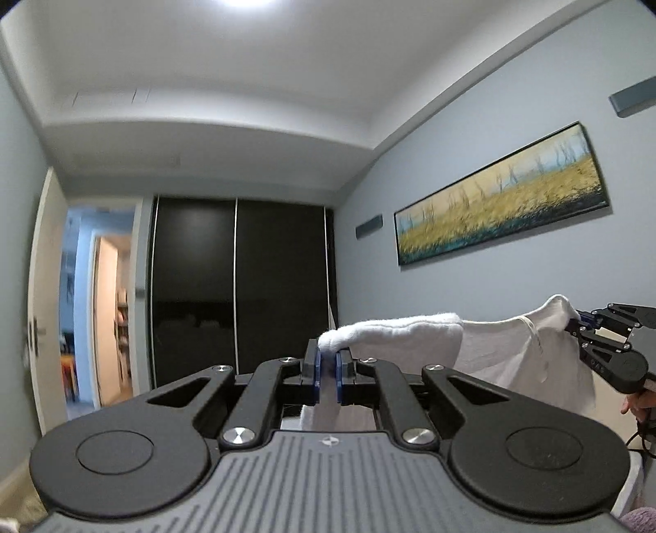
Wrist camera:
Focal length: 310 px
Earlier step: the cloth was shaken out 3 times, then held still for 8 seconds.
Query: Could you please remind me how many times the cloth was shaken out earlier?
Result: 3 times
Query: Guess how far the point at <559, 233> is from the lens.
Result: ~108 cm
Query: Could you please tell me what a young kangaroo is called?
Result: A joey
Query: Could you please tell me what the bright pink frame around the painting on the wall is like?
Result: The painting's frame is actually dark and thin, not bright pink.
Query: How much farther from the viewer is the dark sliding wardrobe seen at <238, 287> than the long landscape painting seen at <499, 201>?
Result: ~131 cm
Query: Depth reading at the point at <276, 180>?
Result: ~279 cm
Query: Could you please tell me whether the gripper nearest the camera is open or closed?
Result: It is closed, with white fabric held between its fingers.
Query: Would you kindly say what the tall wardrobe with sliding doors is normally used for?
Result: It is normally used for storing clothes and other household items.
